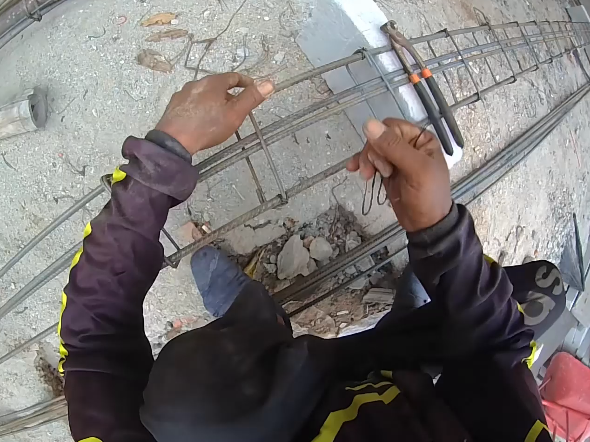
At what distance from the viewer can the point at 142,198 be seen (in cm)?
21.7

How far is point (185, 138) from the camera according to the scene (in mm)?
231

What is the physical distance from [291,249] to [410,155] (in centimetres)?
45.5

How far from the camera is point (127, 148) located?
0.705 ft

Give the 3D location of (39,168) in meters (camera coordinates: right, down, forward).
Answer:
(-0.493, -0.117, 0.387)

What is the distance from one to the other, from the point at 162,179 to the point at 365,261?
572 millimetres

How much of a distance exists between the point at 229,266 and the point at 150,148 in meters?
0.365

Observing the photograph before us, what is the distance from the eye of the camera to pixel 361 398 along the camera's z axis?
22.6cm

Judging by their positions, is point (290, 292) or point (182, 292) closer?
point (182, 292)

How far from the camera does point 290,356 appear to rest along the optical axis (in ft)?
0.640

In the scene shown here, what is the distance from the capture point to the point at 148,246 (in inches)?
9.43

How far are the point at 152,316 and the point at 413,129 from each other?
1.868 ft

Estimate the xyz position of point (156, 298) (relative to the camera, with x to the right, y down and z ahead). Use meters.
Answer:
(-0.279, 0.158, 0.519)

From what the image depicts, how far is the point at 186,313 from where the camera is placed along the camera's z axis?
0.548 m

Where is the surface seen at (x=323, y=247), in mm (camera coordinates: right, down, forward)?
(66, 60, 659)

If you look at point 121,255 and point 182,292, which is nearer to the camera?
point 121,255

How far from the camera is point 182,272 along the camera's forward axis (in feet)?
1.726

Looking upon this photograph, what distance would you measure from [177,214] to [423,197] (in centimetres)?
44.1

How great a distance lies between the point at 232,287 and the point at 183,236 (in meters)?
0.136

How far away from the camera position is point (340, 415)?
8.28 inches
